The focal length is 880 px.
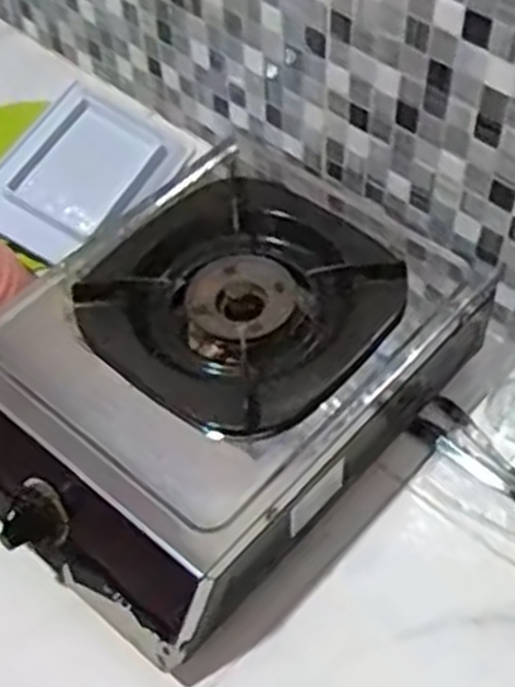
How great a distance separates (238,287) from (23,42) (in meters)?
0.593

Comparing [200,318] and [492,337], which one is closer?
[200,318]

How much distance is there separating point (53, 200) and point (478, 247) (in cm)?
40.9

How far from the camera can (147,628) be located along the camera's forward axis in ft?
1.894

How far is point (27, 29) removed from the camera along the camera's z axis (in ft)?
3.659

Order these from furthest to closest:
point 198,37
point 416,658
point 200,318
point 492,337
1. point 198,37
2. point 492,337
3. point 200,318
4. point 416,658

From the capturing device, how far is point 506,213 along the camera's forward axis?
720mm

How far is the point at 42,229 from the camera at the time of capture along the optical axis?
34.33 inches

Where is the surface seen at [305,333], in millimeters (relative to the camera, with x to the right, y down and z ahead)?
(37, -7, 670)

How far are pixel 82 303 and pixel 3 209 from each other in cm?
24.2

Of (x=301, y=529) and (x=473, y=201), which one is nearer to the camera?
(x=301, y=529)

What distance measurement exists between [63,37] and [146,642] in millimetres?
735

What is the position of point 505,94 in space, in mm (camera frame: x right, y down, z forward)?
(180, -180, 651)

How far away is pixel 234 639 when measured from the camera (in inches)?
24.73

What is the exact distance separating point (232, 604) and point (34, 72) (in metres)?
0.743

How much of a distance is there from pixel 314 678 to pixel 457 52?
46.6 cm

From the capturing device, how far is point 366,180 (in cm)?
82.0

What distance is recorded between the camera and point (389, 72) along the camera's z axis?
724mm

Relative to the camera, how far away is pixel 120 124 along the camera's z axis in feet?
3.041

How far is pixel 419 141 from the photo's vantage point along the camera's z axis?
2.422ft

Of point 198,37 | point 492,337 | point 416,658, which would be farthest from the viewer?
point 198,37

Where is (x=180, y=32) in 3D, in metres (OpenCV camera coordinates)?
(-0.075, -0.302, 0.890)

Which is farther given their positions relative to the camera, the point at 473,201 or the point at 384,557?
the point at 473,201
